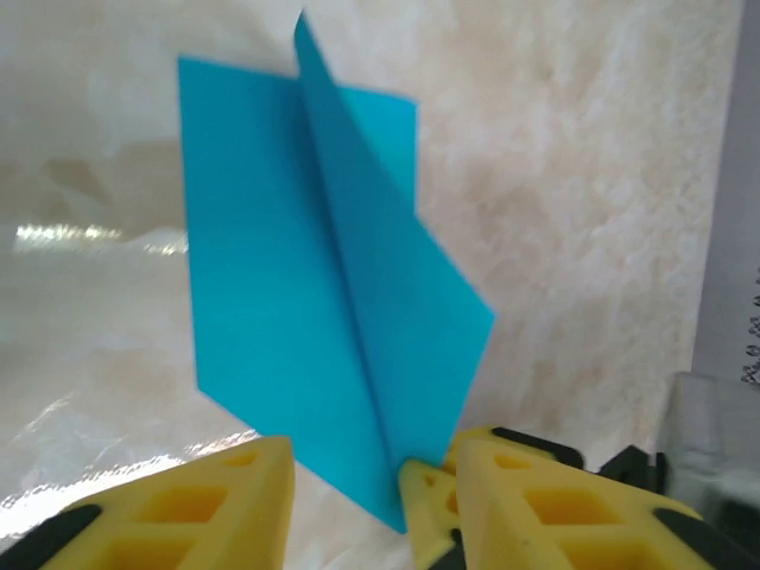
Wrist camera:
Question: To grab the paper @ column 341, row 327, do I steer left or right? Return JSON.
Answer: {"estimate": "left"}

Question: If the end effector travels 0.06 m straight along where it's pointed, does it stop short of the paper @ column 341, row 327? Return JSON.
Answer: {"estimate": true}

